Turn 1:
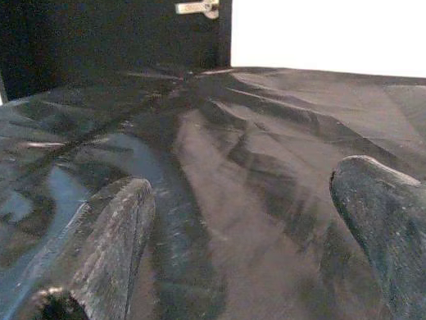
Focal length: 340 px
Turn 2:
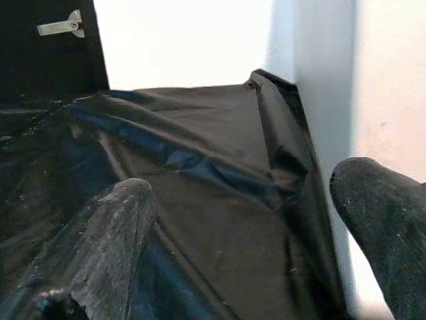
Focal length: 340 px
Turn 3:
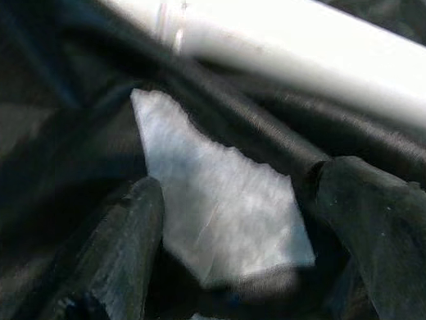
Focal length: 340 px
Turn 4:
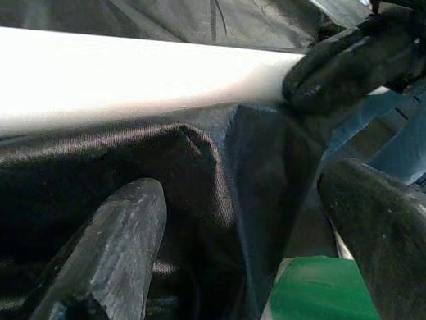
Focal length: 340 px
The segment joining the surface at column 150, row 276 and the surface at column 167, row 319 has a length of 43 millimetres.
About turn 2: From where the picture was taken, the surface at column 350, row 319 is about 165 millimetres away.
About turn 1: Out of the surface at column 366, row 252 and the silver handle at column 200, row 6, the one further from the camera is the silver handle at column 200, row 6.
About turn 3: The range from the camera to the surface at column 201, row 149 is 110 millimetres.
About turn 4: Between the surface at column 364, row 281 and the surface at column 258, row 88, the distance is 103 millimetres.
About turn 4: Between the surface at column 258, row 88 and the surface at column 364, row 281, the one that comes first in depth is the surface at column 364, row 281.
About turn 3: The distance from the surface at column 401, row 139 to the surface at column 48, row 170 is 109 millimetres.
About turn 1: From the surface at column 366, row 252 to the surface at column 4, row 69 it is 1132 millimetres.
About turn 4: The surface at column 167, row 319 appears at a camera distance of 121 millimetres.
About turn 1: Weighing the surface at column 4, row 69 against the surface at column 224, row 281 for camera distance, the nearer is the surface at column 224, row 281.
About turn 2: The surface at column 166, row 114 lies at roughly 477 millimetres from the camera.
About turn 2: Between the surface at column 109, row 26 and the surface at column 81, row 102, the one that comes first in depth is the surface at column 81, row 102.
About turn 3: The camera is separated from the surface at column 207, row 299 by 107 millimetres.
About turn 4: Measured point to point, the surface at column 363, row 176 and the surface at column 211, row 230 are 52 millimetres apart.
